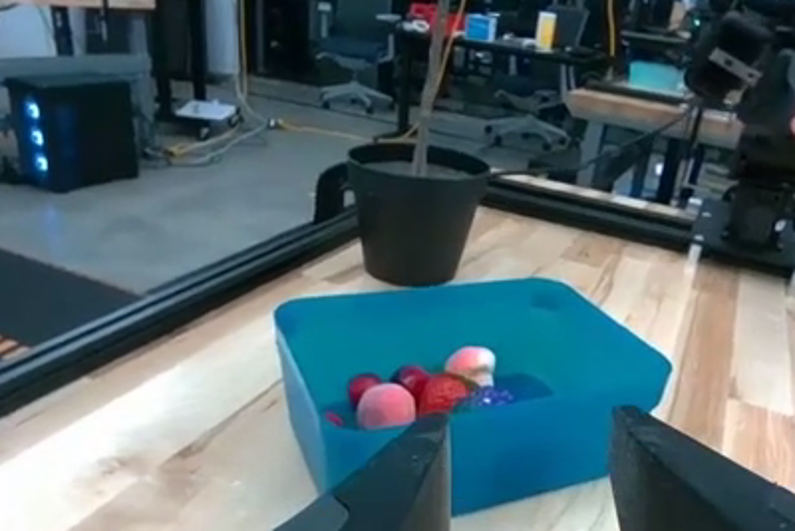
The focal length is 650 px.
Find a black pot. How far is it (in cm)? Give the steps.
Position in the image: (414, 209)
Opposite edges: (358, 214), (474, 214)
Apparent span = 474 − 358 = 116 px
Real span ≈ 9.6 cm
Distance = focal length × real span / apparent span = 650 × 9.6 / 116 = 53.8 cm
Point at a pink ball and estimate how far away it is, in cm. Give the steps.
Position in the image: (388, 406)
Opposite edges: (358, 406), (414, 406)
Apparent span = 414 − 358 = 56 px
Real span ≈ 3.0 cm
Distance = focal length × real span / apparent span = 650 × 3.0 / 56 = 34.8 cm
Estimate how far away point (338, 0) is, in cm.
508.6
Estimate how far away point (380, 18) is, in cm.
506.3
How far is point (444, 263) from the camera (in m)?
0.558
